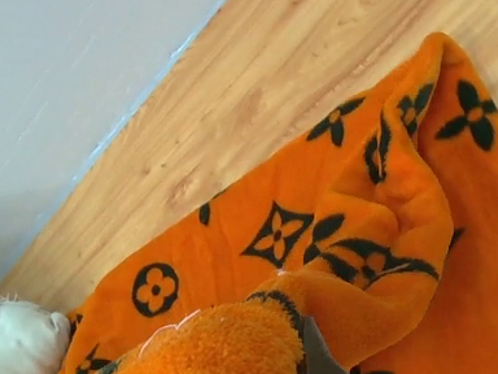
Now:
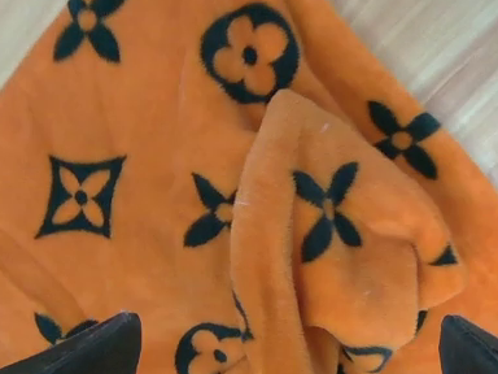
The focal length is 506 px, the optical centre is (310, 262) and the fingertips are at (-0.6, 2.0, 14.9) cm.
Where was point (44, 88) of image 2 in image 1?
[291, 155]
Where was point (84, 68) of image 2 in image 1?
[320, 147]
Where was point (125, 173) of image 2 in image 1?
[310, 226]
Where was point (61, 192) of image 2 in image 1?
[268, 228]
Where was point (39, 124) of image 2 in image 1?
[278, 178]
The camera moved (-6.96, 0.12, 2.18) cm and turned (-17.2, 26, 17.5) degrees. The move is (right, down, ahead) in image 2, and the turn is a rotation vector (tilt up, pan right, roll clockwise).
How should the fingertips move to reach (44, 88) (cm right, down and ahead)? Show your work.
Same point in image 1: (291, 155)
Lens distortion: small
Without the rotation = (291, 155) rotated by (17.2, -26, -17.5) degrees = (-51, 3)
Shift in x = -51 - 44 = -95 px
Pixels from centre = -51 - 310 = -361 px
Depth = (focal length * move right - pixels from centre * move ahead) / shift = (506 * (-6.96) - (-361) * 2.18) / (-95) = (-3521.76 - (-786.98)) / (-95) = -2734.78 / (-95) = 28.8 cm
Right of the camera ≈ -15.3 cm
Down from the camera ≈ -10.0 cm
Offset = (right, down, depth) - fingertips = (-15.3, -10.0, 28.8) - (-0.6, 2.0, 14.9) = (-14.7, -12.0, 13.9) cm
Between the fingers? no
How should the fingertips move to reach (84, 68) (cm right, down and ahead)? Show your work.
Same point in image 1: (320, 147)
Lens distortion: small
Without the rotation = (320, 147) rotated by (17.2, -26, -17.5) degrees = (-14, -14)
Shift in x = -14 - 84 = -98 px
Pixels from centre = -14 - 310 = -324 px
Depth = (focal length * move right - pixels from centre * move ahead) / shift = (506 * (-6.96) - (-324) * 2.18) / (-98) = (-3521.76 - (-706.32)) / (-98) = -2815.44 / (-98) = 28.7 cm
Right of the camera ≈ -12.9 cm
Down from the camera ≈ -11.2 cm
Offset = (right, down, depth) - fingertips = (-12.9, -11.2, 28.7) - (-0.6, 2.0, 14.9) = (-12.3, -13.2, 13.8) cm
Between the fingers? no
